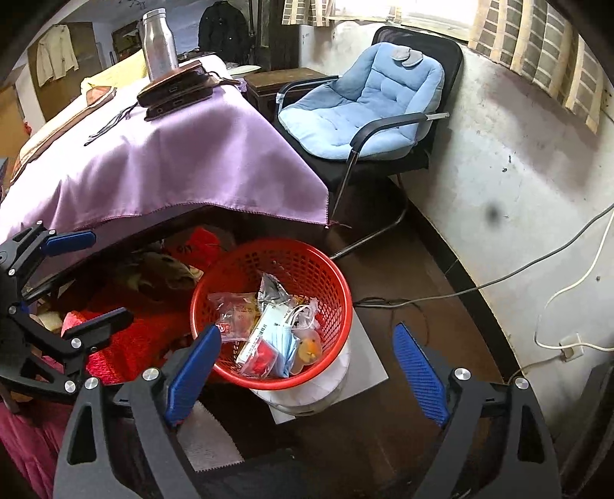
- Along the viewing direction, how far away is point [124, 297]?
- 12.6 in.
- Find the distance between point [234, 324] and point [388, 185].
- 42.0 in.
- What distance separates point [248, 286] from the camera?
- 14.8 in.
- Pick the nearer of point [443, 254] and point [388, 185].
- Point [443, 254].
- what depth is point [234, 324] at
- 13.1 in.
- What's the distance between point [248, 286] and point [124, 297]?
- 9.2 in.
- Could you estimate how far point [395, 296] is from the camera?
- 35.7 in.
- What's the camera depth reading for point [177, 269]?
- 18.4 in.
